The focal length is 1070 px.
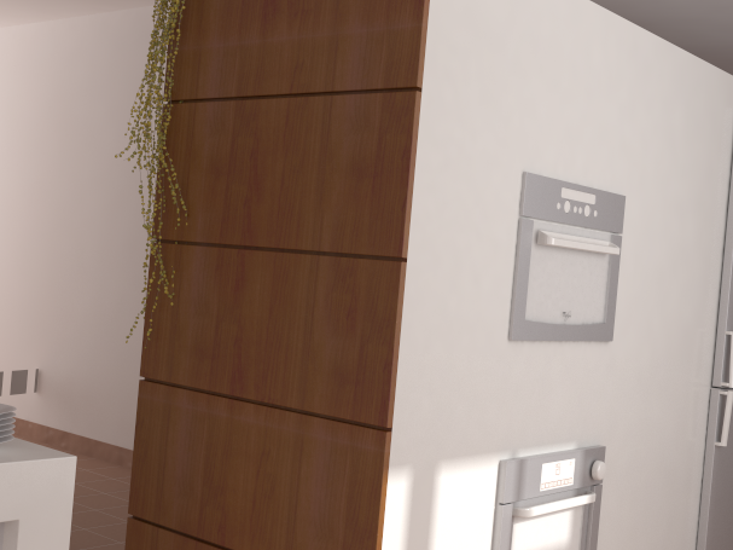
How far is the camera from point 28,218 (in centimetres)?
637

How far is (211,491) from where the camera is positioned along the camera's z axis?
113 inches

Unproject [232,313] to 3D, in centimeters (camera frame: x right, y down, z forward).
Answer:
(-36, 10, 285)

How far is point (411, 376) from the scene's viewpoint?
8.45ft

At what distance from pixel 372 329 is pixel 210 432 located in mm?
616

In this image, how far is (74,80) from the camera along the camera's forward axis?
6.16m

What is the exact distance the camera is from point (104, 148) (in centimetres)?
595

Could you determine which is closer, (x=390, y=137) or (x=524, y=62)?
(x=390, y=137)

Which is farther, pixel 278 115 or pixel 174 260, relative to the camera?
pixel 174 260

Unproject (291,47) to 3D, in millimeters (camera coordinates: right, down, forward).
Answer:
(-194, -587, 2764)

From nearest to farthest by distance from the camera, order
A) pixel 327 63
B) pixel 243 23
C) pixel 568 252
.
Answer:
pixel 327 63
pixel 243 23
pixel 568 252

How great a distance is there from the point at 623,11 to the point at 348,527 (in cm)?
344

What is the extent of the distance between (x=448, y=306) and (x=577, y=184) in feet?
2.36

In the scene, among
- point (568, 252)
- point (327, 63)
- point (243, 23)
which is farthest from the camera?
point (568, 252)

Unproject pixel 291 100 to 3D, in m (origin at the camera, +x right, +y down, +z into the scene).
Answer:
(-0.19, -0.45, 2.75)

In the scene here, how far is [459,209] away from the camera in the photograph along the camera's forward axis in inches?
106

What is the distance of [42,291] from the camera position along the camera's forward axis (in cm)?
624

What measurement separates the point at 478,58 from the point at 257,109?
590 mm

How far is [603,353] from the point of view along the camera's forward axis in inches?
133

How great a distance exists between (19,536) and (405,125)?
1.28 metres

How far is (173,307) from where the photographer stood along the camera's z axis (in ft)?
9.82

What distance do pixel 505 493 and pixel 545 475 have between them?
220mm

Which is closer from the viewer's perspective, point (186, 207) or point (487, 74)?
point (487, 74)
